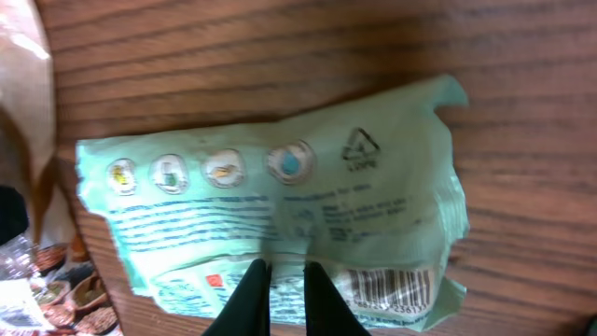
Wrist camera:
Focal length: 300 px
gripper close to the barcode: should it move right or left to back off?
Left.

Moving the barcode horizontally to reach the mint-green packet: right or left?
Left.

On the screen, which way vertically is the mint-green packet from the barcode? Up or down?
Up.

